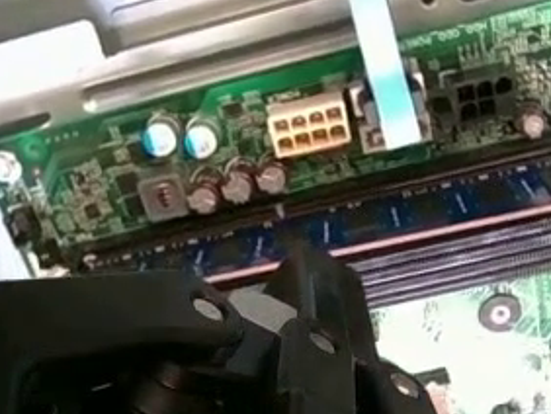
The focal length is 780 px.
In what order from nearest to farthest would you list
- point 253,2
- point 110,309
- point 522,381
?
point 110,309
point 253,2
point 522,381

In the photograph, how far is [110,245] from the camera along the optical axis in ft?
0.67

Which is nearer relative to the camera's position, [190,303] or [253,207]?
[190,303]

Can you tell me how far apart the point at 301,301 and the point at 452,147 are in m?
0.08

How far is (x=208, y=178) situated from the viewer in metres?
0.19

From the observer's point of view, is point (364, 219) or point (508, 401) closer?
point (364, 219)

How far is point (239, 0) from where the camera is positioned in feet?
0.66

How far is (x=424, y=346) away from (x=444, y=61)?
0.08 m

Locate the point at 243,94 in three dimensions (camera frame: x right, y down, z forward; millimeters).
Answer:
(-8, -27, 194)

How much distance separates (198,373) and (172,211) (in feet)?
0.32

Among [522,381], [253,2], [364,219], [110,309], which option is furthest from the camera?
[522,381]

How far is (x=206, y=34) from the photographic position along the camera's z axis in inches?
7.83

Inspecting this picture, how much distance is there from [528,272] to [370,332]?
0.278 ft

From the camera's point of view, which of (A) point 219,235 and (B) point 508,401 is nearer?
(A) point 219,235

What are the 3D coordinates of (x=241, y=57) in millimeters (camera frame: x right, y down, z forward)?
(-8, -37, 200)

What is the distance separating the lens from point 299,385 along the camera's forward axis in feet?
0.34

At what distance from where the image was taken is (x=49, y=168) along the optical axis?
0.20 m

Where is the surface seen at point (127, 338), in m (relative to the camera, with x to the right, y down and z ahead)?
(-0.018, 0.016, 0.095)

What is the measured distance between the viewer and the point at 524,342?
0.22m

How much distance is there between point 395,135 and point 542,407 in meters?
0.11

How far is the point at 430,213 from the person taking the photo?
174mm

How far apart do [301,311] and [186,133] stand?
73 millimetres

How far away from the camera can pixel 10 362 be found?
8.0 cm
